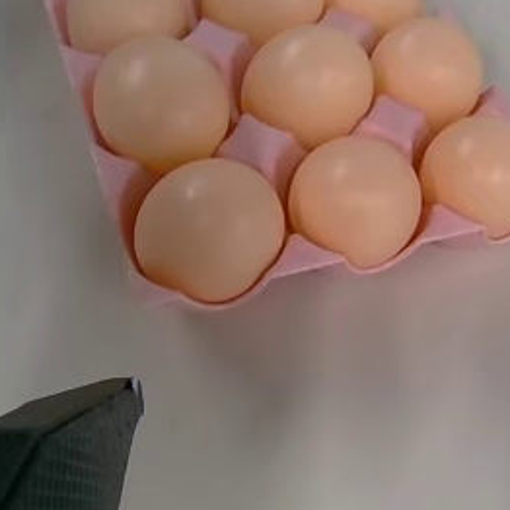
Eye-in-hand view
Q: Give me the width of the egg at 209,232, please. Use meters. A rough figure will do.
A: Somewhere near 0.04 meters.
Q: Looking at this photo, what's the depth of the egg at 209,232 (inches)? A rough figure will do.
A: Approximately 8 inches.
